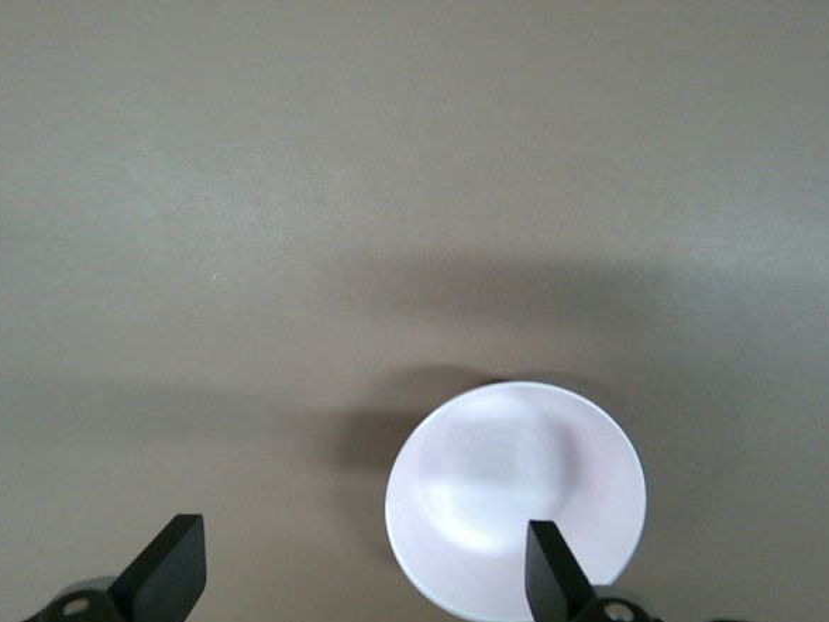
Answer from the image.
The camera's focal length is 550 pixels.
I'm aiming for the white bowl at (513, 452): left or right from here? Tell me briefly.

Looks like right.

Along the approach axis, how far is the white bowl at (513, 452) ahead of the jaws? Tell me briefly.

Roughly 118 mm ahead of the tips.

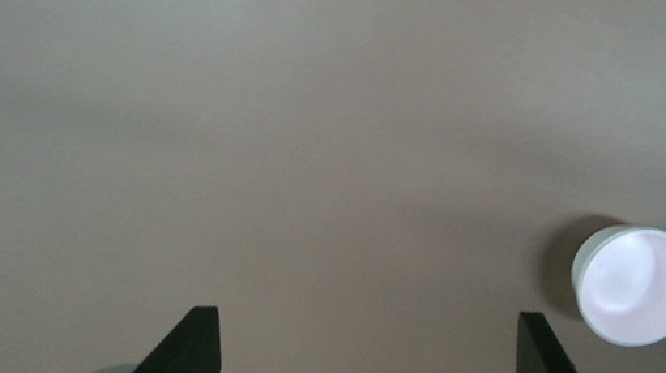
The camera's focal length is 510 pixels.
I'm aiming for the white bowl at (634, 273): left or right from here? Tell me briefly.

Looks like right.

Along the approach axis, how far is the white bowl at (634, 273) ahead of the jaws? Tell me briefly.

Roughly 349 mm ahead of the tips.

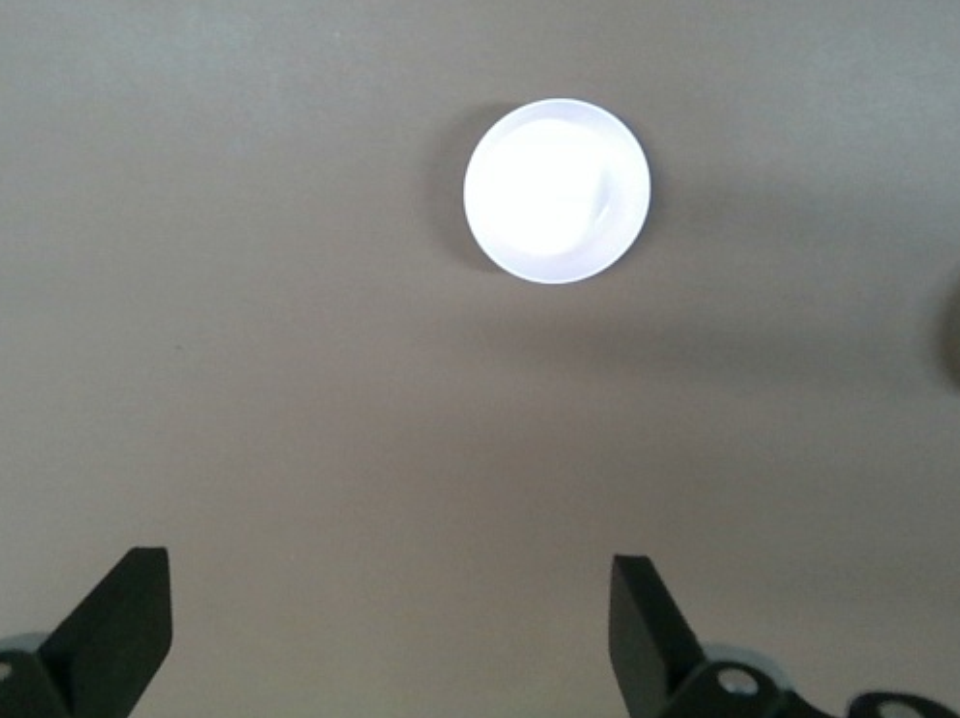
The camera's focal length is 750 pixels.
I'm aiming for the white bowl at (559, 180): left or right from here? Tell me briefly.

Looks like right.

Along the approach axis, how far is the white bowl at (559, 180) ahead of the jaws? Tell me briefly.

Roughly 367 mm ahead of the tips.

